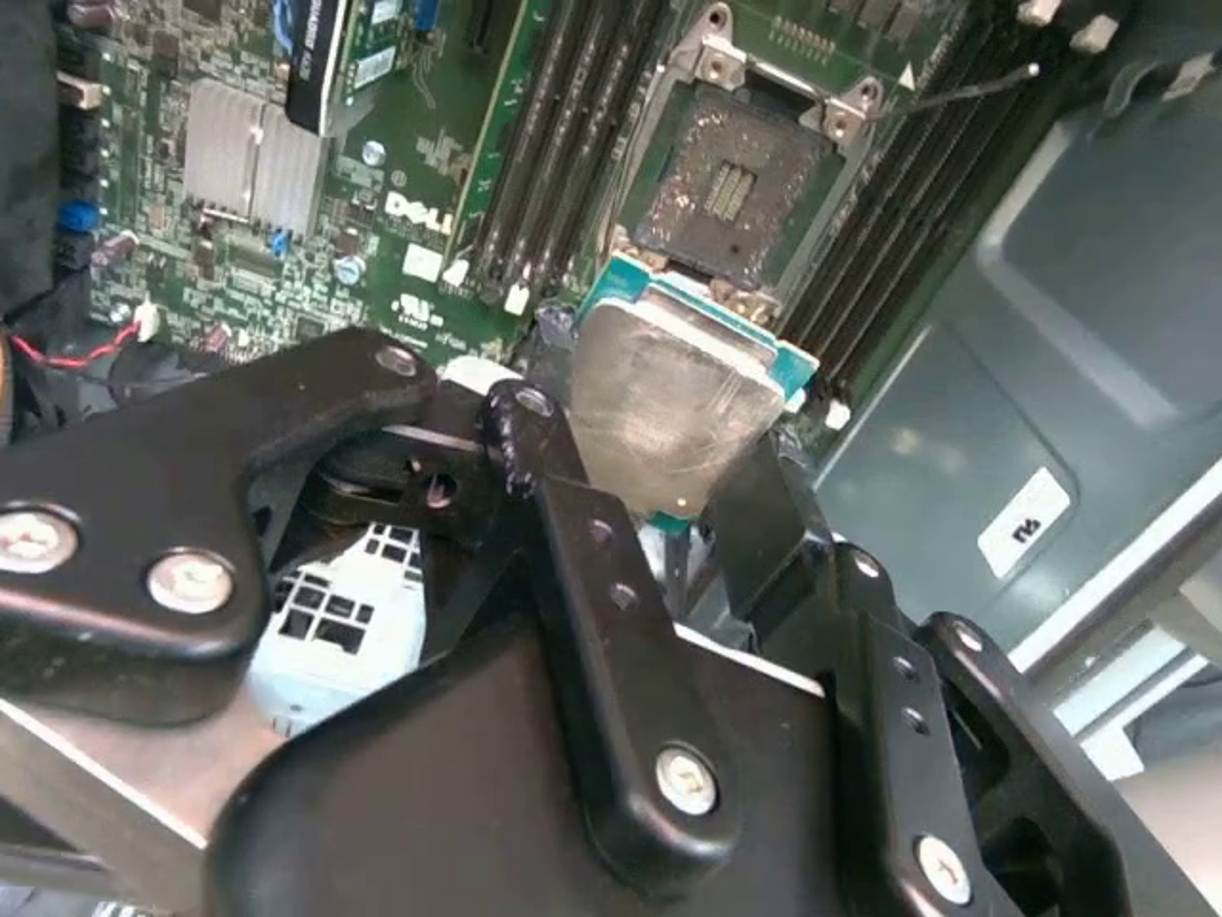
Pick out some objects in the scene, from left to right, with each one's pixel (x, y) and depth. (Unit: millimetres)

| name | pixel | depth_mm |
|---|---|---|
| white plastic part | [146, 316] | 298 |
| silver heatsink | [245, 159] | 257 |
| white plastic part | [455, 276] | 268 |
| green motherboard | [489, 159] | 243 |
| black memory slot | [512, 186] | 265 |
| white plastic part | [516, 300] | 276 |
| black memory slot | [587, 67] | 246 |
| black memory slot | [627, 77] | 248 |
| silver heatsink | [665, 396] | 144 |
| metal CPU socket | [737, 170] | 262 |
| white plastic part | [839, 413] | 301 |
| black memory slot | [875, 201] | 267 |

